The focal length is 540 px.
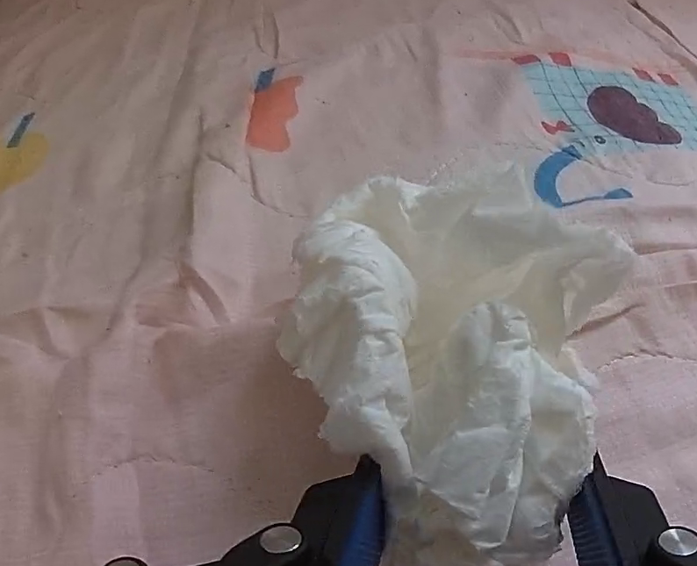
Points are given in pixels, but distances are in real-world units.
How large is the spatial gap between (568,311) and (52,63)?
0.336m

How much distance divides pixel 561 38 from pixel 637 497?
0.989 ft

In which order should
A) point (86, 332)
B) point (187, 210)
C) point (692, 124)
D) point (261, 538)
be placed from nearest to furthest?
point (261, 538), point (86, 332), point (187, 210), point (692, 124)

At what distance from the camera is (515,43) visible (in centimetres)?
28.5

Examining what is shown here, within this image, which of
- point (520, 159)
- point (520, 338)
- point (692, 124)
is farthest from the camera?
point (692, 124)

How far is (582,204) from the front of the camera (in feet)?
0.633

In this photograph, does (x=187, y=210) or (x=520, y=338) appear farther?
(x=187, y=210)

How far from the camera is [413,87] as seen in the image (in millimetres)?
247

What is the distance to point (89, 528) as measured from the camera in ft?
0.389

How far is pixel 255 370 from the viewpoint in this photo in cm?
14.8

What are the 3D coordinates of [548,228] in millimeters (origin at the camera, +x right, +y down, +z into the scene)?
(43, -12, 111)

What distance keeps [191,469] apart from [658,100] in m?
0.287

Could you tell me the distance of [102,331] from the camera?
0.517 ft

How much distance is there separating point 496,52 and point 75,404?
26.5cm

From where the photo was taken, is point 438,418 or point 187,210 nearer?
point 438,418

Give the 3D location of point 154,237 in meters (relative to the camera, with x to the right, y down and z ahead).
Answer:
(-0.069, -0.016, 0.183)

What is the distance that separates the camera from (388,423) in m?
0.097

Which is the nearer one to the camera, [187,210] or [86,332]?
[86,332]

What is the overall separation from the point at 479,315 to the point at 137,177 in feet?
0.530

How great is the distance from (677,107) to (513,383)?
0.813 feet

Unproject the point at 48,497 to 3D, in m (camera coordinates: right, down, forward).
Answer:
(-0.086, 0.056, 0.125)

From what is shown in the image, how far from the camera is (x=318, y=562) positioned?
0.241ft

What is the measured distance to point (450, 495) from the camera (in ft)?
0.286
